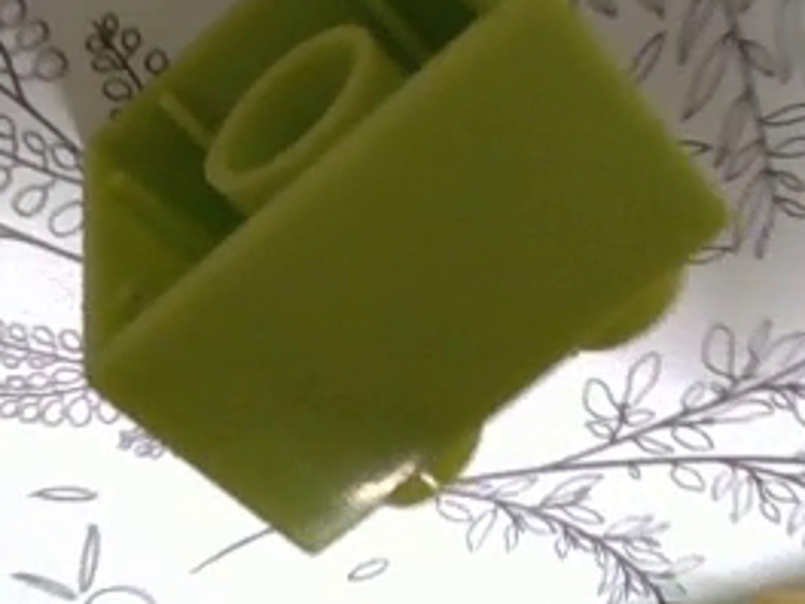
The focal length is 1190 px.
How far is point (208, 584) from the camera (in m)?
0.11
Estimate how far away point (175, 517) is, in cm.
10.7
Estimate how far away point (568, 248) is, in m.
0.06
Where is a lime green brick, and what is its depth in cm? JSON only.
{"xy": [391, 193], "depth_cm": 6.1}
